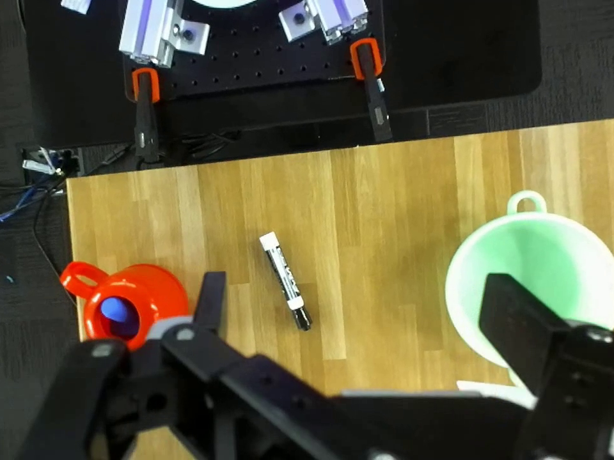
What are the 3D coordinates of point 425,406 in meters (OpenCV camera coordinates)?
(0.023, 0.035, 0.095)

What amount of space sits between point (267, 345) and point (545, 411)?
0.503 m

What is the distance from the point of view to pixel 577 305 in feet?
1.685

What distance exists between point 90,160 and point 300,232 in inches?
40.15

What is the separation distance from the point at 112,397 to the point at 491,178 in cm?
50.7

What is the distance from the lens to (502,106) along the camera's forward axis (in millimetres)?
1229

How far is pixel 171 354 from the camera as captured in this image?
107 millimetres

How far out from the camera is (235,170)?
1.836 ft

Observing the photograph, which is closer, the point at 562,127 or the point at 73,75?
the point at 562,127

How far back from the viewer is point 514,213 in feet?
1.576

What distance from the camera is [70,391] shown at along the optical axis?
9.0cm

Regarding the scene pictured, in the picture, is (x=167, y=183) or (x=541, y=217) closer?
(x=541, y=217)

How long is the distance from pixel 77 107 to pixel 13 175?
3.342 feet

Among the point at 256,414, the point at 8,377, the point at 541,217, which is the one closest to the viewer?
the point at 256,414

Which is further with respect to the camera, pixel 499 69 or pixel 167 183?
pixel 167 183

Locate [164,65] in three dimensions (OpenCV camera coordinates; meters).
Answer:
(-0.162, -0.188, 0.525)

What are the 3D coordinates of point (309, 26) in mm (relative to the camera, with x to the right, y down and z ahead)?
(2, -219, 508)

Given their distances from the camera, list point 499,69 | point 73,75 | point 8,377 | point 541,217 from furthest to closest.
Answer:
point 8,377, point 73,75, point 499,69, point 541,217

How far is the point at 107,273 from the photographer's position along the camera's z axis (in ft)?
1.900

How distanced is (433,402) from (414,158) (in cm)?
46.5

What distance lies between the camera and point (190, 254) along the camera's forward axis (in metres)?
0.571

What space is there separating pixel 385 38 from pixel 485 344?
341 millimetres

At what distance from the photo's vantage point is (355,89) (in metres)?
0.531
